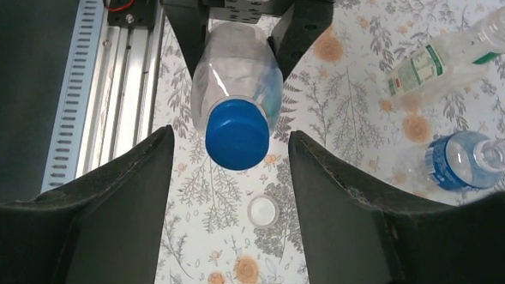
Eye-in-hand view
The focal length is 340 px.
After spinning the image half a turn, is the tall bottle located at (x=454, y=60) on the left-hand side?
1) no 2) yes
Answer: 2
If the tall bottle located at (x=454, y=60) and the blue cap located at (x=237, y=131) were slid sideways until both sat on one line of sight from the camera, which would be hidden behind the other, the tall bottle located at (x=454, y=60) or the blue cap located at (x=237, y=131)?
1) the tall bottle 2) the blue cap
Answer: 1
Coming at the blue cap located at (x=237, y=131) from the same side as the tall bottle located at (x=454, y=60): is that the left or right in the camera image?
1) right 2) left
Answer: 1
Suppose a tracker confused the two and placed the blue cap located at (x=237, y=131) at the green-and-white label located at (x=424, y=65)'s location. In the image, is its error toward the left or right?
1) left 2) right
Answer: 2
